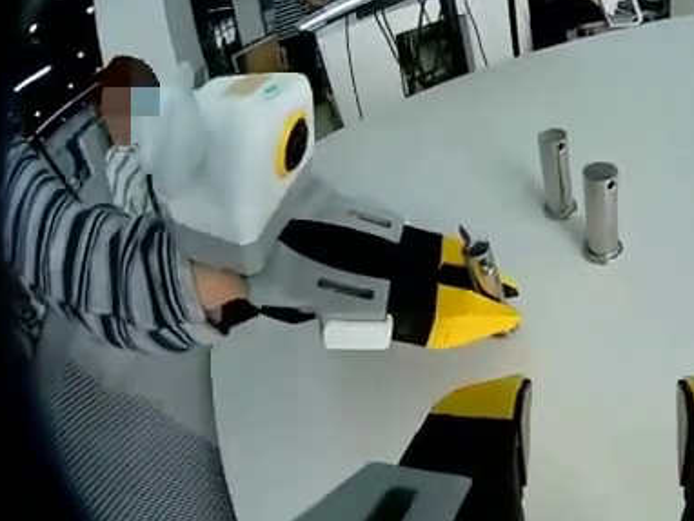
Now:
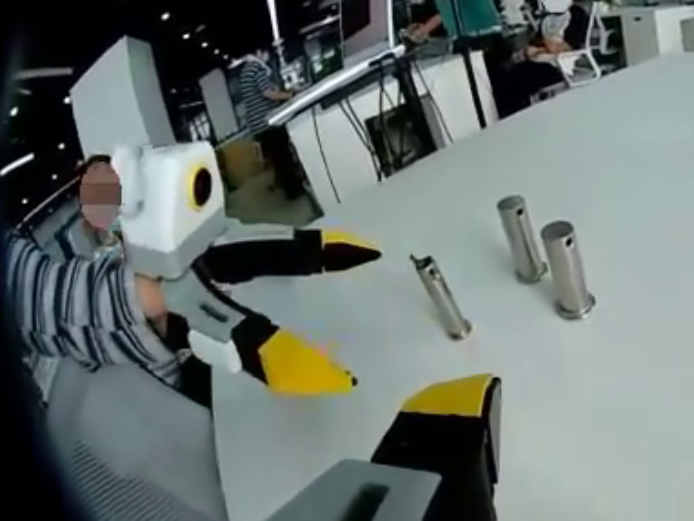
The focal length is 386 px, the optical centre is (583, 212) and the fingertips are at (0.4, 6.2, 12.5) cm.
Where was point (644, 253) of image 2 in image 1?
[677, 207]
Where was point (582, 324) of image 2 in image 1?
[608, 269]
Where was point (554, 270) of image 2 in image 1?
[589, 212]
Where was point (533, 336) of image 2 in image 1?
[559, 279]
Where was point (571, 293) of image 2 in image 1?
[601, 236]
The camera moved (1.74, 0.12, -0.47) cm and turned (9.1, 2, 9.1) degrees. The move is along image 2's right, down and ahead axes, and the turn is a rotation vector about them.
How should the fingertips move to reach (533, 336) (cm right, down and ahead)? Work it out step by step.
Match in image 1: (559, 279)
Lens distortion: too large to triangulate
Depth ≈ 23.7 cm
Right of the camera ≈ -3.3 cm
Down from the camera ≈ 8.0 cm
Offset = (right, down, depth) − fingertips = (-3.3, 8.0, 23.7) − (0.4, 6.2, 12.5) = (-3.7, 1.8, 11.2) cm
Is that point where the fingertips would close? no
